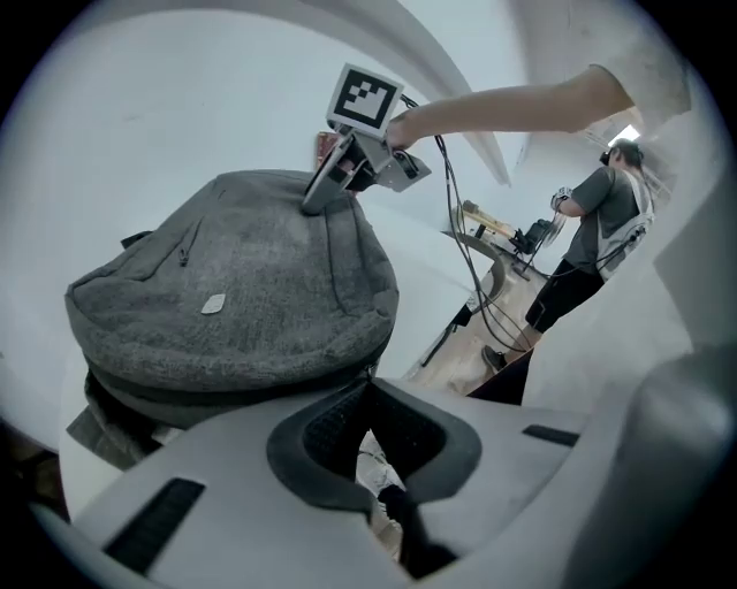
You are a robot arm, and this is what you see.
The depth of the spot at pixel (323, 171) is 18.2 centimeters.
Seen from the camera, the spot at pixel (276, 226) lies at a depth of 19.8 centimeters.
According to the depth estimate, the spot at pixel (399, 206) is 97.2 centimeters from the camera.
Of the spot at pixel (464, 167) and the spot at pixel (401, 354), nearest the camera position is the spot at pixel (401, 354).
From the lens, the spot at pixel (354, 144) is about 15.6 centimeters away.
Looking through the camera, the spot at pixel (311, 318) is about 14.8 centimeters away.
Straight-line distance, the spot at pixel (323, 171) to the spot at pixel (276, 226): 8.8 centimeters.
